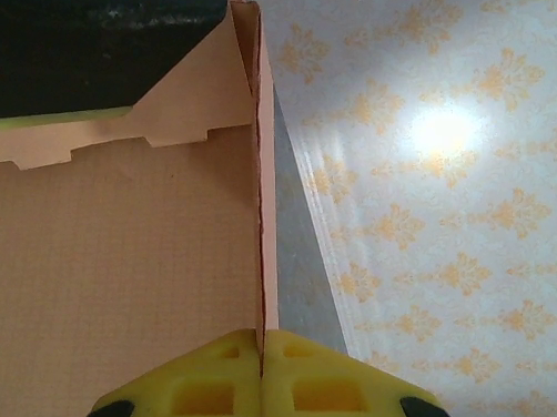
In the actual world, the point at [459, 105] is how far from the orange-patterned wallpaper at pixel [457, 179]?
8 centimetres
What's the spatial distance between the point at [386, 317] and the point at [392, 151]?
23 centimetres
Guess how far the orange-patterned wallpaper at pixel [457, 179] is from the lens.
46 centimetres
